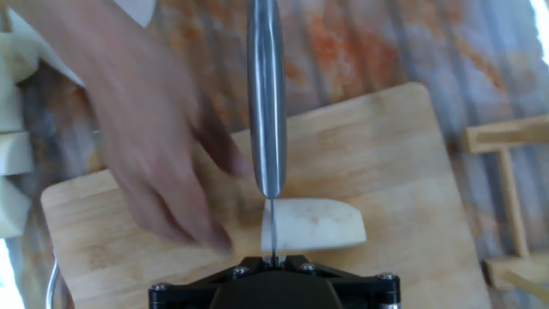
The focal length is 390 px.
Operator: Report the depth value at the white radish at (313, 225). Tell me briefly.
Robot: The white radish at (313, 225) lies at roughly 256 millimetres from the camera.
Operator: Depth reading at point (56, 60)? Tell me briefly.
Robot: The estimated depth of point (56, 60) from the camera is 323 millimetres.
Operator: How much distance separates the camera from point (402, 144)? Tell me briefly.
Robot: The distance between the lens and point (402, 144) is 326 millimetres.
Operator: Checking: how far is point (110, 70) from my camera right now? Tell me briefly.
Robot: Relative to the camera, point (110, 70) sits at a depth of 220 millimetres.
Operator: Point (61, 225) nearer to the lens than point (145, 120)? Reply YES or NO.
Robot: NO
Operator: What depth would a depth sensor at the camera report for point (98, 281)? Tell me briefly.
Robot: Point (98, 281) is at a depth of 327 millimetres.
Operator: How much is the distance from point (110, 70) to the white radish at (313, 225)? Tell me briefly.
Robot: The estimated distance from the white radish at (313, 225) to point (110, 70) is 155 millimetres.
